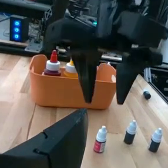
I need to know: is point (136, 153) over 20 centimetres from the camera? Yes.
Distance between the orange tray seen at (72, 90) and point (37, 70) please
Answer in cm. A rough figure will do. 12
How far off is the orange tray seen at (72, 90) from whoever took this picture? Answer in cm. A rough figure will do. 44
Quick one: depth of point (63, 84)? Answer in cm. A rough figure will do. 43
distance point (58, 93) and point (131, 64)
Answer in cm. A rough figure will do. 21
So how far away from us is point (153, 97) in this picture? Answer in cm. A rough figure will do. 57
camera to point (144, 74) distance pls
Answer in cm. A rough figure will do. 72
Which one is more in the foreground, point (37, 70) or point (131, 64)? point (131, 64)
